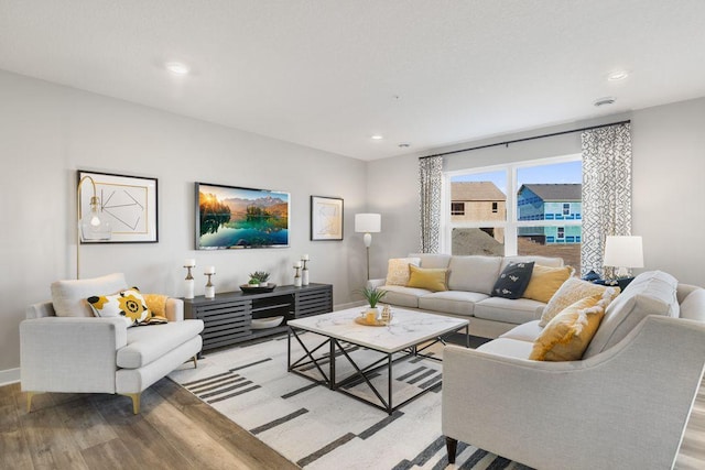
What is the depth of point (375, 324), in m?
2.887
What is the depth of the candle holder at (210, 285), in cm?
383.0
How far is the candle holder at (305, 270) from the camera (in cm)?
482.0
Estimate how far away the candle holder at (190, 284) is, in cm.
373.0
